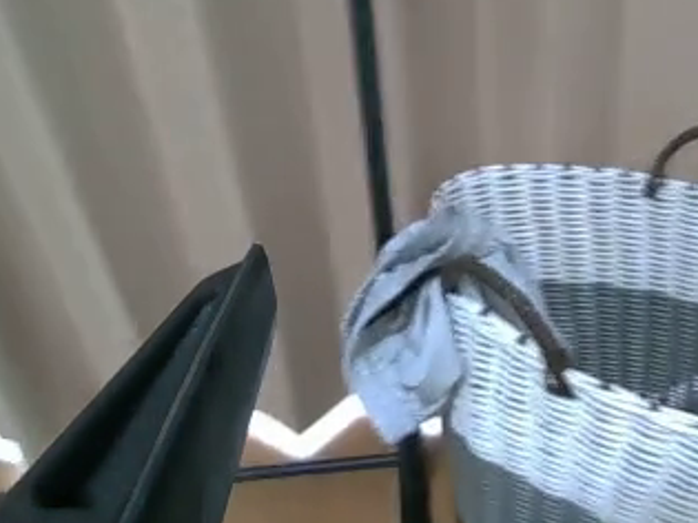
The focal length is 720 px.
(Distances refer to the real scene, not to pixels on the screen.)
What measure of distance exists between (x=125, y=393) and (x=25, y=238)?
911mm

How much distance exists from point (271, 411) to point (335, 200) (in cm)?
36.3

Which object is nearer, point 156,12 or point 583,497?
point 583,497

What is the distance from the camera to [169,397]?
0.134 metres

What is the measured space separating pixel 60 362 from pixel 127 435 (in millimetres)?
1023

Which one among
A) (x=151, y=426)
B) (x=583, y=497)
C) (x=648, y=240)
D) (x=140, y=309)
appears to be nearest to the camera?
(x=151, y=426)

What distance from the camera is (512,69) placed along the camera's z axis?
823 millimetres

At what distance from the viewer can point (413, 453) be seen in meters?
1.028

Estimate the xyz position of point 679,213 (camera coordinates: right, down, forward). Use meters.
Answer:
(0.357, -0.054, 0.730)

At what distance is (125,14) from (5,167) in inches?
9.38

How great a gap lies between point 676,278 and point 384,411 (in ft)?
1.272

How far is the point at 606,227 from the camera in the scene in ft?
2.625

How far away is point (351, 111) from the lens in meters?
0.869

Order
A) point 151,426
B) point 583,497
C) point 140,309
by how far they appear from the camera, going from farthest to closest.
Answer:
point 140,309 > point 583,497 > point 151,426

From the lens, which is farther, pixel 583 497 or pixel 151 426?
pixel 583 497

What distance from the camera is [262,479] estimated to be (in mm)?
1070

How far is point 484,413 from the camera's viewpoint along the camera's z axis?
1.930ft

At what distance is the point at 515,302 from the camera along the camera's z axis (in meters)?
0.514

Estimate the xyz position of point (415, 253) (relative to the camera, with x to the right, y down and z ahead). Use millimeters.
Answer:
(61, -7, 628)

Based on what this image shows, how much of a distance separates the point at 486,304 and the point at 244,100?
1.404 feet

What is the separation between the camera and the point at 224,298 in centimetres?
16.3

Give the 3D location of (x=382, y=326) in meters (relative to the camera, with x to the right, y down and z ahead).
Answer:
(0.031, 0.055, 0.605)
